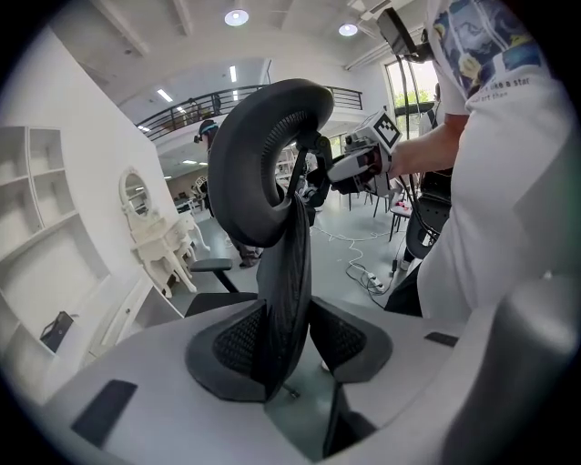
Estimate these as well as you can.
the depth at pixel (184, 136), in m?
2.766
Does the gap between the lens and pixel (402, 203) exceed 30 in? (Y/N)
Y
